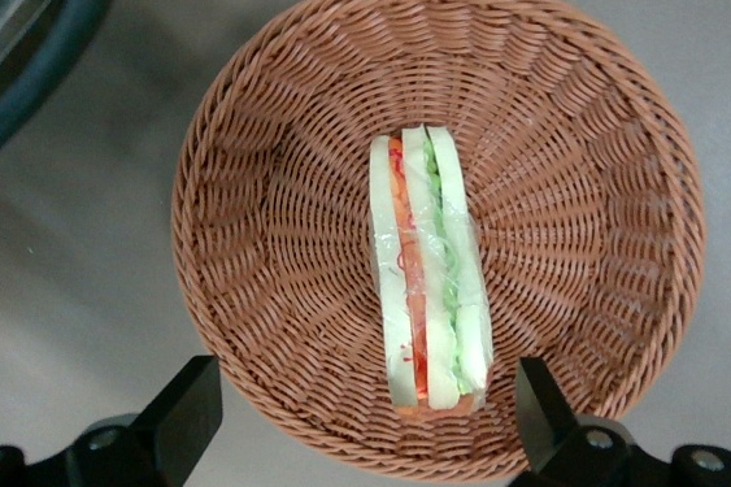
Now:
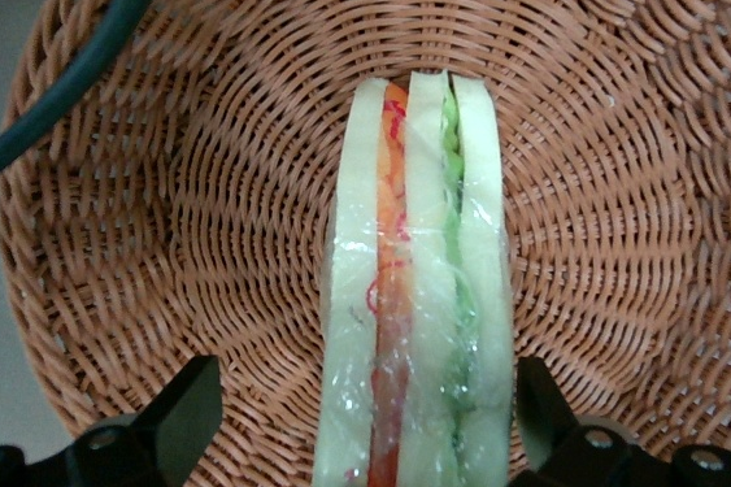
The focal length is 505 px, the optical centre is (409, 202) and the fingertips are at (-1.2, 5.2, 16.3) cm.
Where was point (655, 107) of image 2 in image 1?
[558, 119]
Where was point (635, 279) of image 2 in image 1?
[569, 230]
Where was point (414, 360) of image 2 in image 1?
[426, 286]
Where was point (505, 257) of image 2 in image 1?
[471, 228]
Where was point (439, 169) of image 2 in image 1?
[426, 185]
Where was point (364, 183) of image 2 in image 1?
[385, 201]
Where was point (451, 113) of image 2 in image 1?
[429, 150]
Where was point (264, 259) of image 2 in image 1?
[331, 259]
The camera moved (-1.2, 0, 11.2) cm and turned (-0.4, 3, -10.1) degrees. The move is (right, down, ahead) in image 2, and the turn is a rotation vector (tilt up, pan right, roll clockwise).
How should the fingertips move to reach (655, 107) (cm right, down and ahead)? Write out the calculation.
In image 1: (558, 119)
Lens distortion: small
Without the rotation = (558, 119) rotated by (0.4, -3, 10.1) degrees = (542, 141)
Parallax in x = 542 − 655 = -113 px
Pixels from centre = 542 − 409 = 133 px
Depth = (focal length × move right − pixels from centre × move ahead) ÷ parallax = (505 × (-1.2) − 133 × 11.2) ÷ (-113) = (-606 − 1489.6) ÷ (-113) = -2095.6 ÷ (-113) = 18.5 cm
Right of the camera = (x − centre x) × depth ÷ focal length = (655 − 409) × 18.5 ÷ 505 = 9.0 cm
Down from the camera = (y − centre y) × depth ÷ focal length = (107 − 202) × 18.5 ÷ 505 = -3.5 cm
From the fingertips = (right, down, depth) − fingertips = (9.0, -3.5, 18.5) − (-1.2, 5.2, 16.3) = (10.2, -8.7, 2.2) cm
Between the fingers? no
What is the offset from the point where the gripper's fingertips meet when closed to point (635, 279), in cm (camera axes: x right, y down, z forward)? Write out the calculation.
In image 1: (569, 230)
Lens distortion: small
Without the rotation = (569, 230) rotated by (0.4, -3, 10.1) degrees = (533, 251)
Parallax in x = 533 − 635 = -102 px
Pixels from centre = 533 − 409 = 124 px
Depth = (focal length × move right − pixels from centre × move ahead) ÷ parallax = (505 × (-1.2) − 124 × 11.2) ÷ (-102) = (-606 − 1388.8) ÷ (-102) = -1994.8 ÷ (-102) = 19.6 cm
Right of the camera = (x − centre x) × depth ÷ focal length = (635 − 409) × 19.6 ÷ 505 = 8.8 cm
Down from the camera = (y − centre y) × depth ÷ focal length = (279 − 202) × 19.6 ÷ 505 = 3.0 cm
From the fingertips = (right, down, depth) − fingertips = (8.8, 3.0, 19.6) − (-1.2, 5.2, 16.3) = (10.0, -2.2, 3.3) cm
Between the fingers? no
